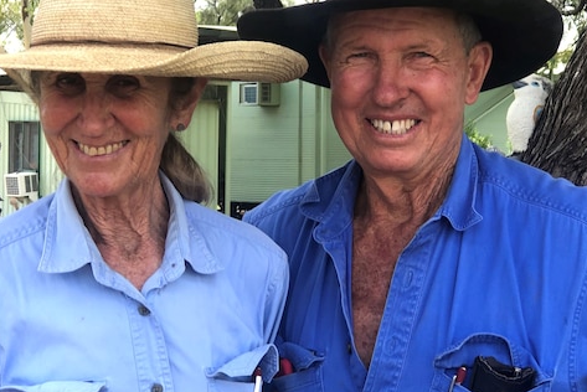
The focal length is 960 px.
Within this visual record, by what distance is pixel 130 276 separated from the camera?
2.18 metres

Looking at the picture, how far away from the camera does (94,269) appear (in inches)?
80.6

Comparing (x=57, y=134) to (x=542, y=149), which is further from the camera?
(x=542, y=149)

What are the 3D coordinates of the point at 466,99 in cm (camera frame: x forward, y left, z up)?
(259, -46, 26)

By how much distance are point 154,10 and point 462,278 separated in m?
0.96

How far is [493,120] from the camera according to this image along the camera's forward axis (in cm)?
2342

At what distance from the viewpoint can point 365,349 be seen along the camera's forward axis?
2318 millimetres

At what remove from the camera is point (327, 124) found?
59.4 ft

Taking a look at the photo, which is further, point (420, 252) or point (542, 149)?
point (542, 149)

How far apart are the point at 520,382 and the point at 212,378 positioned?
26.4 inches

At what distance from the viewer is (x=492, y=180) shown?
238 centimetres

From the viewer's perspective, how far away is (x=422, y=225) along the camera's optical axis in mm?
2377

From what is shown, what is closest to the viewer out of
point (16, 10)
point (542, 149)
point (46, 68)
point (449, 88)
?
point (46, 68)

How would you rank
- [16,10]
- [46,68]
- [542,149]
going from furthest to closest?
1. [16,10]
2. [542,149]
3. [46,68]

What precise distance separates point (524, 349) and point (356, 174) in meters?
0.73

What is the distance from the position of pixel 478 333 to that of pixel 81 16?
1.17 meters

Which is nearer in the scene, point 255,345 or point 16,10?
point 255,345

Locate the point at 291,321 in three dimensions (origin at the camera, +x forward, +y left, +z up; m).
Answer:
(2.43, 0.01, -0.32)

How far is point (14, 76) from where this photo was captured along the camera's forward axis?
7.69ft

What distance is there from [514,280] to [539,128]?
1.52 meters

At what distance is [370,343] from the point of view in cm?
232

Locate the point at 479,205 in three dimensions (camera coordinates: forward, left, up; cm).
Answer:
(234, -45, -2)

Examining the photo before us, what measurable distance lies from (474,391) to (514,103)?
1.96 meters
